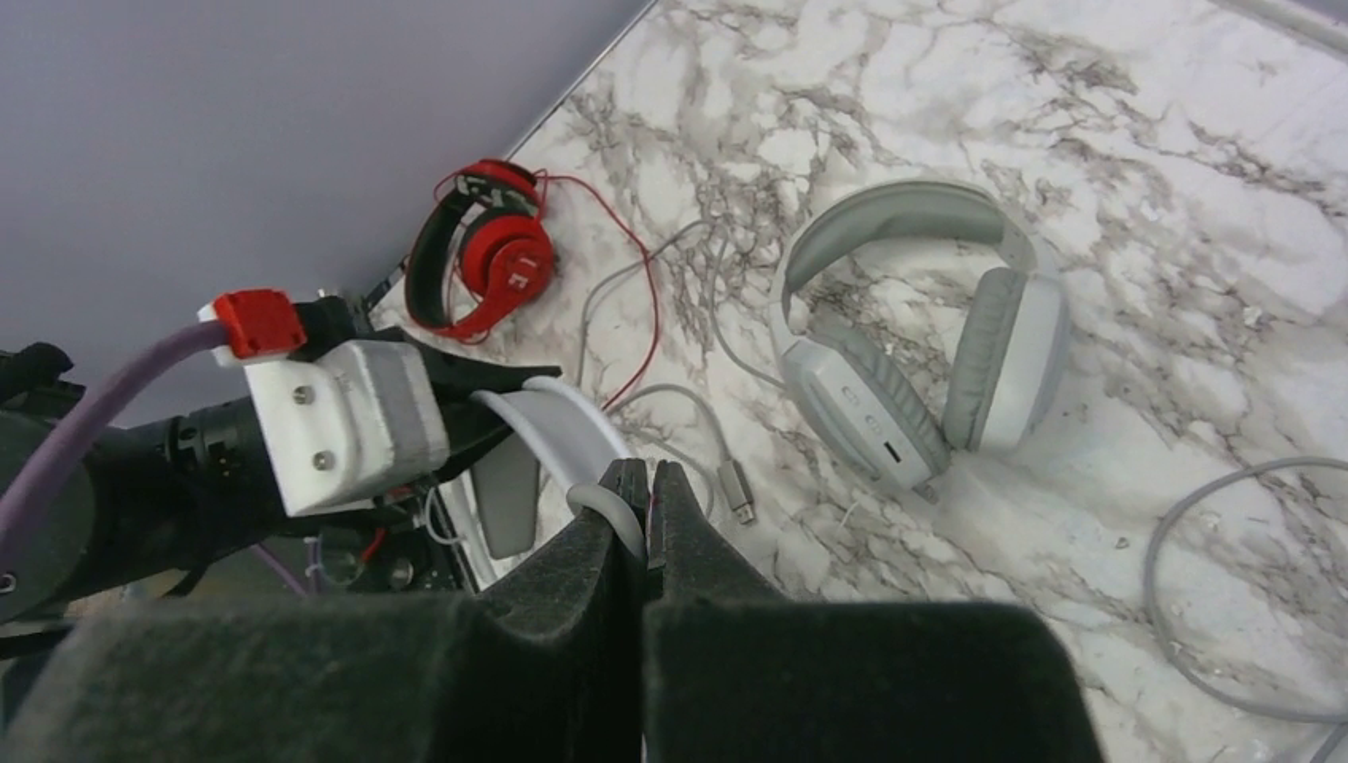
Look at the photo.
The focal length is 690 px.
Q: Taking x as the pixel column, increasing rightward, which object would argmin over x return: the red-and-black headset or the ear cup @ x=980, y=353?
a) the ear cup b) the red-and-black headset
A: b
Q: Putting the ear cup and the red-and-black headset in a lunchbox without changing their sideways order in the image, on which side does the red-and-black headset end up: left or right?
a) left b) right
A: a
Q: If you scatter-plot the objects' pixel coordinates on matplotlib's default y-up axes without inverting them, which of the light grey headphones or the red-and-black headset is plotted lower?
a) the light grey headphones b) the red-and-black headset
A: b
